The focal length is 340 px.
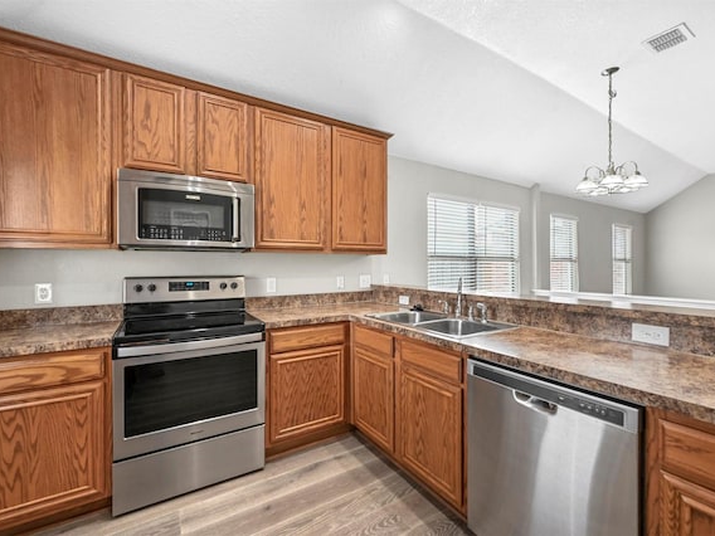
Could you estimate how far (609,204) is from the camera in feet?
23.3

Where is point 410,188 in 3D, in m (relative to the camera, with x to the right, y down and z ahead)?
(0.61, -0.92, 3.91)

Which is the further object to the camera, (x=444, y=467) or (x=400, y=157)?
(x=400, y=157)

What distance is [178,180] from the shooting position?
2.11 metres

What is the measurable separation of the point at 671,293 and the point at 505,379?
29.6ft

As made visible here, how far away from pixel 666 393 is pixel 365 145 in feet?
8.39

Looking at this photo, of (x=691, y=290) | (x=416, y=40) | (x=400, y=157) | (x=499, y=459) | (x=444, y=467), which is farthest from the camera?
(x=691, y=290)

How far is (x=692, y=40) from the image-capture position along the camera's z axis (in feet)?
8.67

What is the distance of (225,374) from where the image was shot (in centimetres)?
205

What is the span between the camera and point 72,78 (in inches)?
74.1

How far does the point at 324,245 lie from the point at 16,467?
6.85ft

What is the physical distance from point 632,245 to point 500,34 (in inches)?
298

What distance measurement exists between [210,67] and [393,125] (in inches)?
62.3

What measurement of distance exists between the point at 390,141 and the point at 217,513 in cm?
325

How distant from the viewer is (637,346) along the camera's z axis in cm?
152

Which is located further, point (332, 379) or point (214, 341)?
point (332, 379)

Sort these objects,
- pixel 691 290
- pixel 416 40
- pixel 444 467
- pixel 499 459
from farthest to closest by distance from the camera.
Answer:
1. pixel 691 290
2. pixel 416 40
3. pixel 444 467
4. pixel 499 459

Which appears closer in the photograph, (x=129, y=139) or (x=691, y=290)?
(x=129, y=139)

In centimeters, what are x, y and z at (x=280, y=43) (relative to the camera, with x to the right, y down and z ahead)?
(-49, -140, 213)

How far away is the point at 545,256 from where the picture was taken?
565cm

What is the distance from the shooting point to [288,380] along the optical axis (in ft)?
7.59

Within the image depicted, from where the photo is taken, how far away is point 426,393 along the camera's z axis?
185cm

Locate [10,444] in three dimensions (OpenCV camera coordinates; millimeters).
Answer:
(-1600, 815, 1564)
